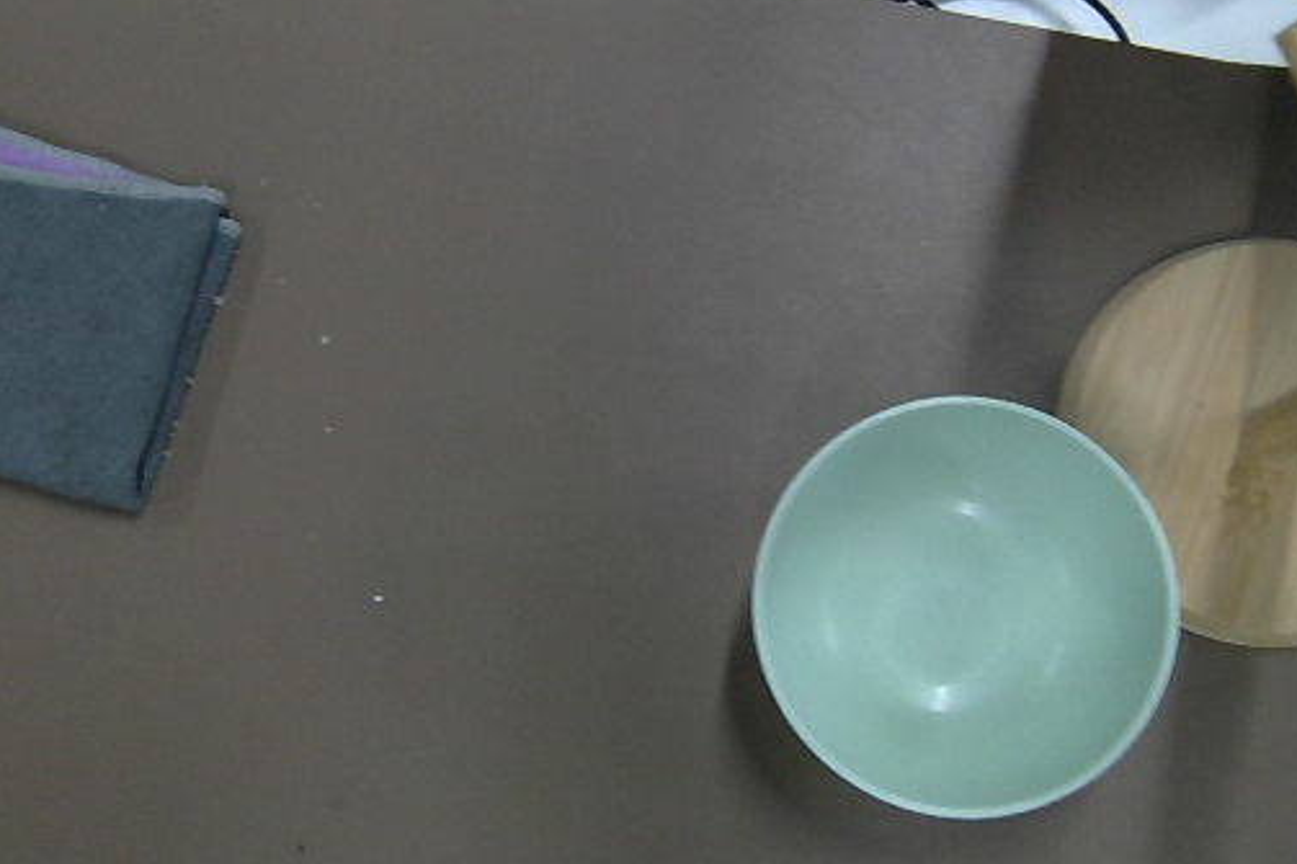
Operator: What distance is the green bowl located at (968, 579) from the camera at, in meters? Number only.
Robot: 0.424
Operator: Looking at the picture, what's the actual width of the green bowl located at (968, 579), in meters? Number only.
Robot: 0.134
